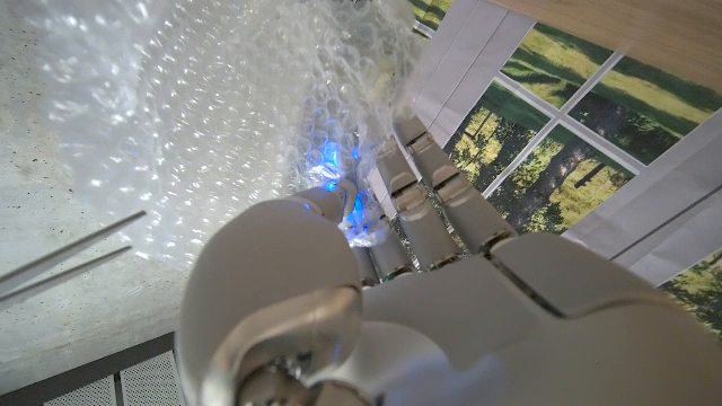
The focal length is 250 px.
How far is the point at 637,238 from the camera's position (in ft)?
1.046

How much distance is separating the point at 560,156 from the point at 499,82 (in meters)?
0.146

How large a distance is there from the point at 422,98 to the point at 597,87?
26.4cm

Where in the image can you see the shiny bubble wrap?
[204,125]

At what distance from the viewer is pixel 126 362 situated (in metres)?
1.102

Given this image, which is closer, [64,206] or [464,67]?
[464,67]

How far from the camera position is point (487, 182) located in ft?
1.450

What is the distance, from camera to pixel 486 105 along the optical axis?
1.424 feet

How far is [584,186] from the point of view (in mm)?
354

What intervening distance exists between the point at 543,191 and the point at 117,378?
1.613m

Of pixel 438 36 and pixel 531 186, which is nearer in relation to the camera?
pixel 531 186

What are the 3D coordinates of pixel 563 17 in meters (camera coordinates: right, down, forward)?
(0.267, -0.226, 0.321)

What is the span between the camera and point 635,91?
0.318 m

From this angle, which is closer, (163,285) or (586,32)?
(586,32)

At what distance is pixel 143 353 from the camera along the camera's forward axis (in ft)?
3.766

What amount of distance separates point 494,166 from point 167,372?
4.935 ft

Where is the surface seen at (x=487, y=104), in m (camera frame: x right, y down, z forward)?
(0.229, -0.167, 0.433)

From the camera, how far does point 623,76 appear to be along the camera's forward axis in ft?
1.064
